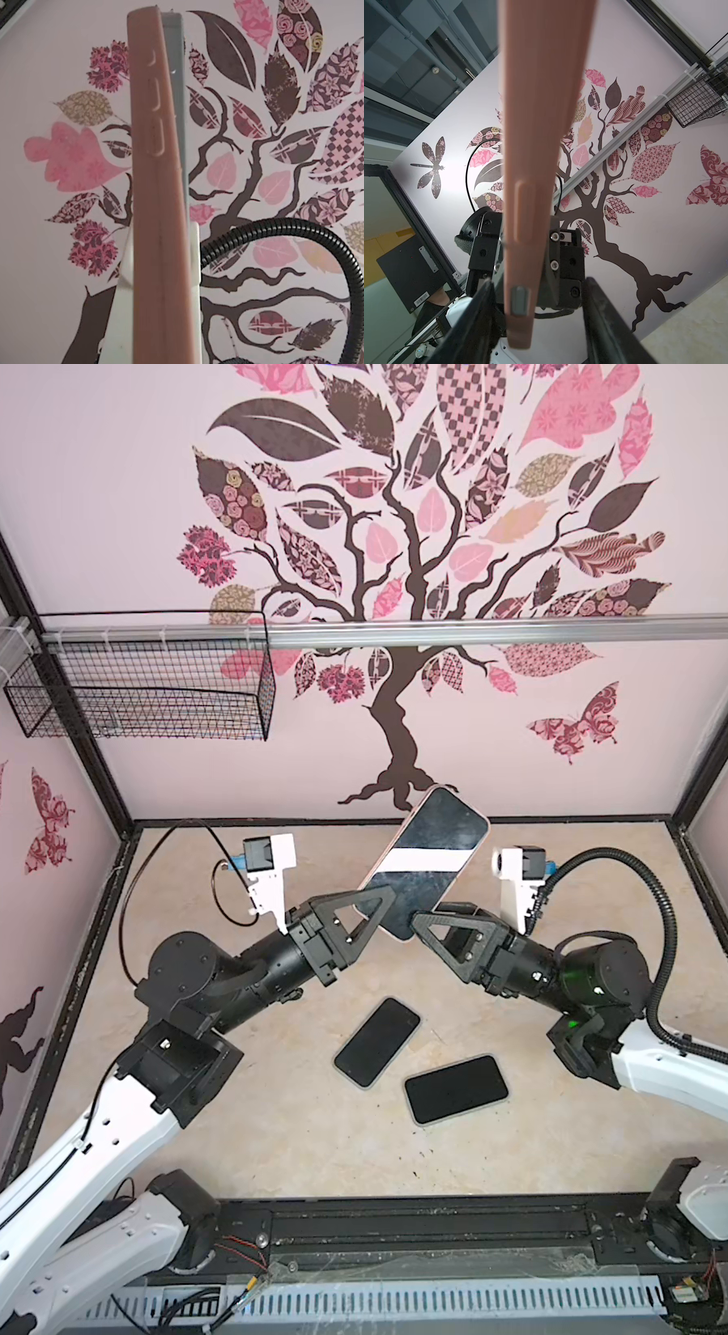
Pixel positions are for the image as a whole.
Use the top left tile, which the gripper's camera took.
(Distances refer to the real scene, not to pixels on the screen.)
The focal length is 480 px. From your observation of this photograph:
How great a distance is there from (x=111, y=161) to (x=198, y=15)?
272 millimetres

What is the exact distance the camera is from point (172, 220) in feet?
0.259

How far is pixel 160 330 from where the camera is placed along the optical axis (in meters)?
0.071

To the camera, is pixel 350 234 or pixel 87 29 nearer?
pixel 350 234

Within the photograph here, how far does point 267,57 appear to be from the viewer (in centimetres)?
78.0

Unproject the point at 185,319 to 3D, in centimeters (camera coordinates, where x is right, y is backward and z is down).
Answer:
(0.0, -7.1, 1.9)

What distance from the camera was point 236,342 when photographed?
753 millimetres

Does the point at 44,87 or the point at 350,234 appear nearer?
the point at 350,234

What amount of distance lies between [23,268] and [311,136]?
0.517m

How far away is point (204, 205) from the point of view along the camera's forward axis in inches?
30.45

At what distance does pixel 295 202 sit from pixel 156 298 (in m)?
0.708

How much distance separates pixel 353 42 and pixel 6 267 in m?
0.668

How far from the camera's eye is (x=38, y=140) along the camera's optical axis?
32.09 inches

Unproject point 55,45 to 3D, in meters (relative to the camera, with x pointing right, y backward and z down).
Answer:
(-0.225, -0.826, -0.226)

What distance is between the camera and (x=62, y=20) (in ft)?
2.718

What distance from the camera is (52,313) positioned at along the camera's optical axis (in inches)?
31.05
